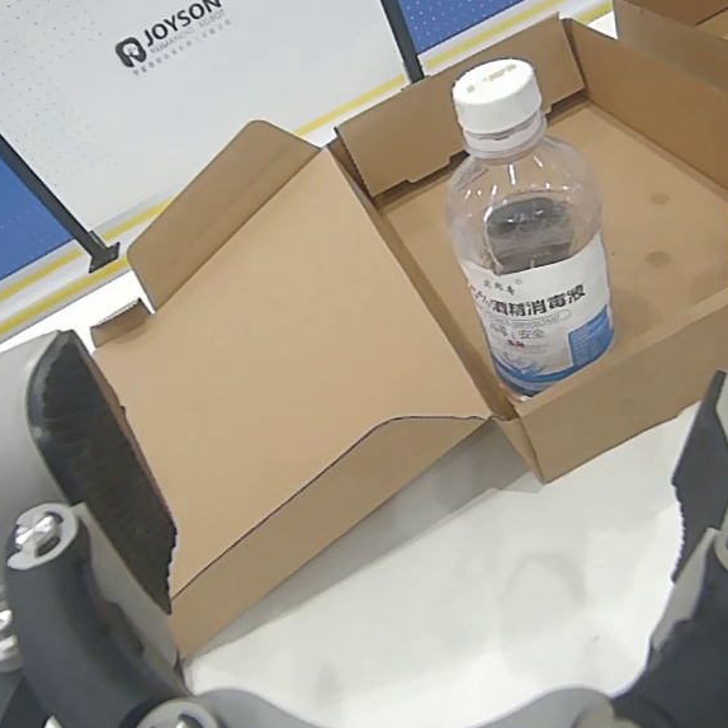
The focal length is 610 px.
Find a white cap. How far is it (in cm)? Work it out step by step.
Position in the image: (497, 98)
Endpoints: (456, 108), (538, 87)
Size in the image = sqrt((538 - 456)^2 + (108 - 87)^2) = 85 px
Physical size: about 3.0 cm
Distance = focal length * physical size / size in the image = 610 * 3.0 / 85 = 21.5 cm
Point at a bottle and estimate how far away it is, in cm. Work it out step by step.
Position in the image: (520, 204)
Endpoints: (455, 246), (599, 198)
Size in the image = sqrt((599 - 455)^2 + (246 - 198)^2) = 152 px
Physical size: about 6.0 cm
Distance = focal length * physical size / size in the image = 610 * 6.0 / 152 = 24.1 cm
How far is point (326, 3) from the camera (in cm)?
221.4
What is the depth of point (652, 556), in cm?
27.0
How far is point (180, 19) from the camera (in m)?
2.109
